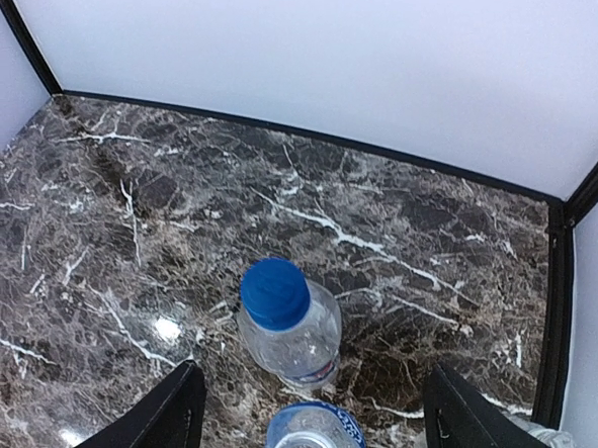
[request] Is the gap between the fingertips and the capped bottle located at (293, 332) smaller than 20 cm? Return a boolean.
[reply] True
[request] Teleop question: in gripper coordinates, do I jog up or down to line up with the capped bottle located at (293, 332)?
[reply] Down
